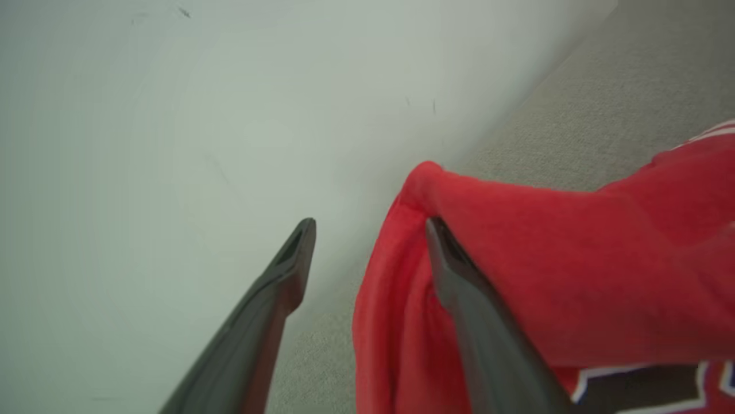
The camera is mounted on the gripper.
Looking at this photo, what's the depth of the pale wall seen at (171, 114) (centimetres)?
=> Approx. 22.9 centimetres
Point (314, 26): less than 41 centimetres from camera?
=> Yes
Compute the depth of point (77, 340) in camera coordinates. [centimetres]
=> Approx. 24.4 centimetres
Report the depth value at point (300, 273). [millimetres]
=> Approx. 81 millimetres
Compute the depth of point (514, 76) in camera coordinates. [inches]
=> Approx. 15.4 inches
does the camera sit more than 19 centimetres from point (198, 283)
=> Yes
